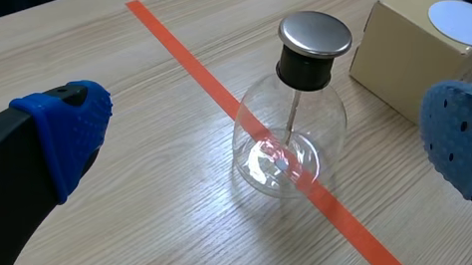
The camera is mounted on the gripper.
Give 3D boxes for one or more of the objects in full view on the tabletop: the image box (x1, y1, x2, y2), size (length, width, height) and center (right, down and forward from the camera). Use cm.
clear glass bottle: [233, 11, 352, 198]; [8.4, 5.9, 15.3]; [4.3, -1.1, 30.6] cm

